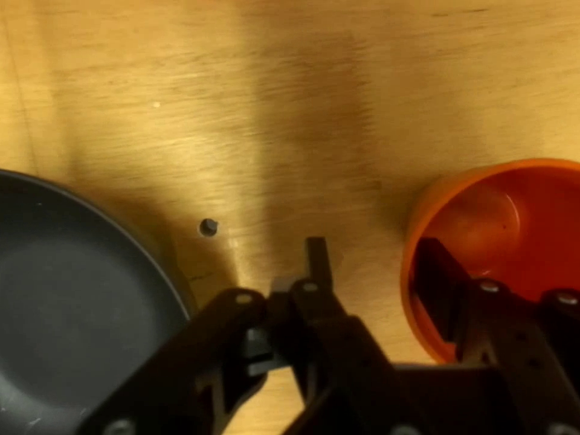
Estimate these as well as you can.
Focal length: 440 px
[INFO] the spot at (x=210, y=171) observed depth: 9in
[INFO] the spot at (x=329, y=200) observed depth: 9in
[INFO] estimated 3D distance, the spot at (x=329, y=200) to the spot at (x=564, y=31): 5in
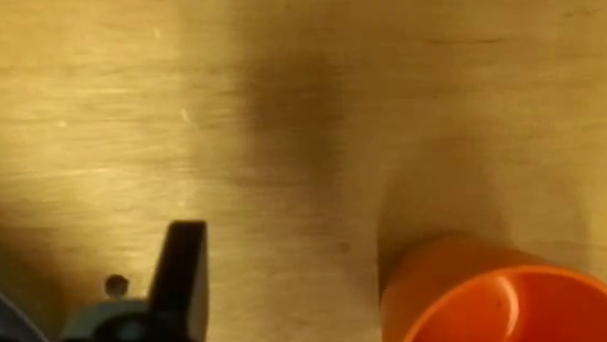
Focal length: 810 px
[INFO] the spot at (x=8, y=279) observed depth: 12in
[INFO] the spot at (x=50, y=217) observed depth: 12in
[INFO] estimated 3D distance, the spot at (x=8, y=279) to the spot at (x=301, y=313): 4in
